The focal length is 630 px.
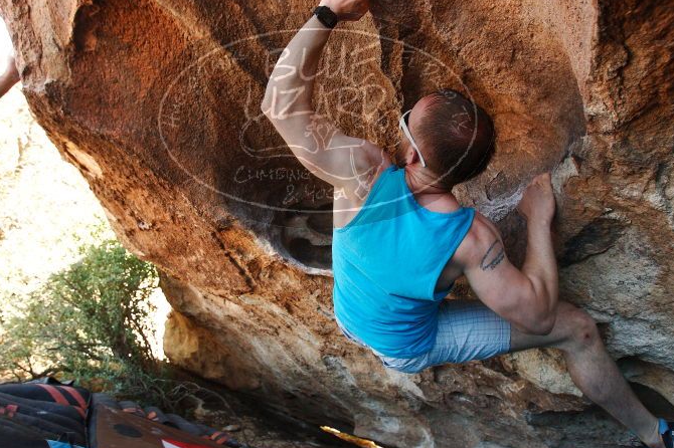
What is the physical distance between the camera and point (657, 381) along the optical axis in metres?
2.35

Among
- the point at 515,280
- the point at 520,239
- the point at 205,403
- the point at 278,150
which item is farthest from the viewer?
the point at 205,403

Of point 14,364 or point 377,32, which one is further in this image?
point 14,364

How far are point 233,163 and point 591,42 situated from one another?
4.73ft

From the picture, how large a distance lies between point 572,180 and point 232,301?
180cm

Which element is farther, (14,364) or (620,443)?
(14,364)

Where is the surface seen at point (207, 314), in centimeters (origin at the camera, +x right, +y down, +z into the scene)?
(-77, 54, 371)

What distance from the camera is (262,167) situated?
259 centimetres

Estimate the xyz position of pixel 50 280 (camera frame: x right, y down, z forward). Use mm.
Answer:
(-1991, 395, 4320)

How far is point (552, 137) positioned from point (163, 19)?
4.53 feet

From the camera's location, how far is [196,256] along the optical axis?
111 inches

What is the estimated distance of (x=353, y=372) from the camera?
10.3ft

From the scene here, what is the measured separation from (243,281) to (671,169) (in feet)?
5.79

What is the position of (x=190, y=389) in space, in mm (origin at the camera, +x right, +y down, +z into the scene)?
(-999, 1129, 4260)

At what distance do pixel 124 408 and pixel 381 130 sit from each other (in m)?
2.10

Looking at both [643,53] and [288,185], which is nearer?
[643,53]

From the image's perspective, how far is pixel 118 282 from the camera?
4.20 m

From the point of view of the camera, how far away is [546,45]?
1.88m

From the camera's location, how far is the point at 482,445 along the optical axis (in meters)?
3.08

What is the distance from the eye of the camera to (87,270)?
4243 mm

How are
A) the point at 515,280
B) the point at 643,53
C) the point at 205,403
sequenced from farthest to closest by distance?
the point at 205,403 > the point at 515,280 > the point at 643,53

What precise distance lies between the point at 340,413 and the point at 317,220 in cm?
142

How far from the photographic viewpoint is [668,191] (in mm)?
1749
